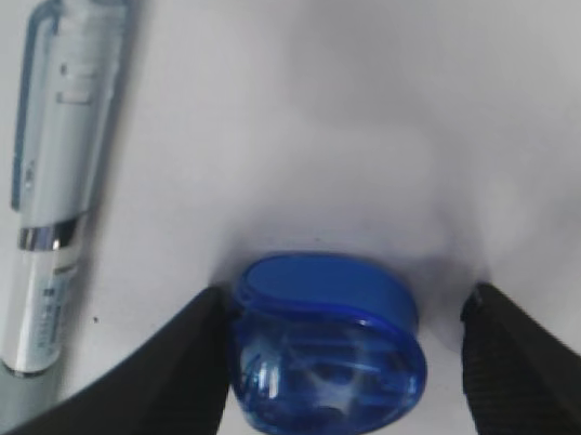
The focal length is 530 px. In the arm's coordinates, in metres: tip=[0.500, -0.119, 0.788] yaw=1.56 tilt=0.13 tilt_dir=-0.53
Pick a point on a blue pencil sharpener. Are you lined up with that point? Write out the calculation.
Blue pencil sharpener: at (326, 346)
Where the gripper would land: (343, 301)
Offset right in the picture ≈ -0.003 m
Offset up in the picture ≈ 0.007 m, after correcting for the viewing angle (in raw pixels, the point is below the landing spot)
Picture right, in the arm's axes = (cos(yaw), sin(yaw)) = (cos(1.56), sin(1.56)) = (0.011, 1.000)
Picture up, in the arm's axes = (-sin(yaw), cos(yaw)) = (-1.000, 0.011)
Move = offset right × picture right + offset up × picture up = -0.003 × (0.011, 1.000) + 0.007 × (-1.000, 0.011) = (-0.007, -0.003) m
Goal = tip + move = (0.500, -0.119) + (-0.007, -0.003) = (0.493, -0.122) m
Distance to move = √((-0.007)² + (-0.003)²) = 0.008 m
Lined up (within 0.02 m)? 0.008 < 0.02, so yes
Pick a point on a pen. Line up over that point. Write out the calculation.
Pen: at (54, 200)
Where the gripper would land: (343, 301)
Offset right in the picture ≈ -0.053 m
Offset up in the picture ≈ 0.031 m
Picture right, in the arm's axes = (cos(yaw), sin(yaw)) = (cos(1.56), sin(1.56)) = (0.011, 1.000)
Picture up, in the arm's axes = (-sin(yaw), cos(yaw)) = (-1.000, 0.011)
Move = offset right × picture right + offset up × picture up = -0.053 × (0.011, 1.000) + 0.031 × (-1.000, 0.011) = (-0.032, -0.053) m
Goal = tip + move = (0.500, -0.119) + (-0.032, -0.053) = (0.468, -0.172) m
Distance to move = √((-0.032)² + (-0.053)²) = 0.062 m
Lined up before the move (within 0.02 m)? 0.062 ≥ 0.02, so no
